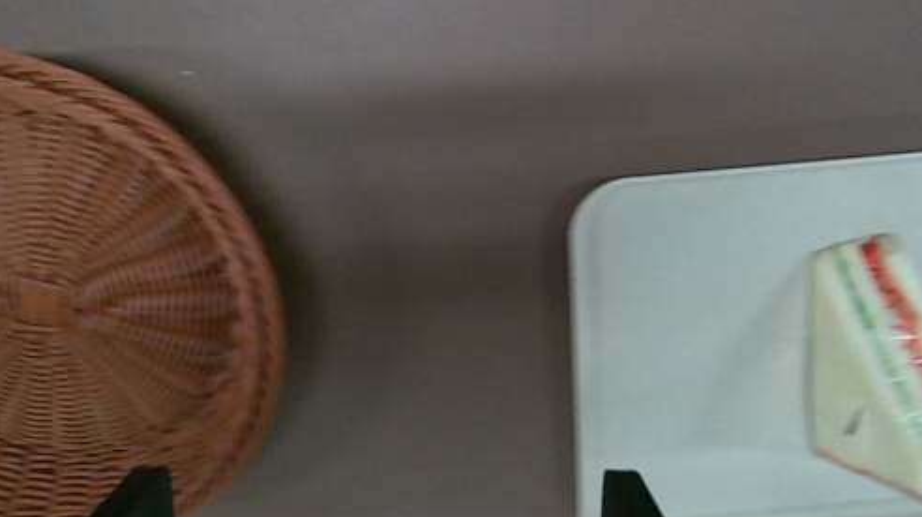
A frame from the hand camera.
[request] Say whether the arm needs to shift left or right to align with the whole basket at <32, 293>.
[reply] left
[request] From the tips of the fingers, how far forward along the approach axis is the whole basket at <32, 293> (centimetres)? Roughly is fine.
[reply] 27
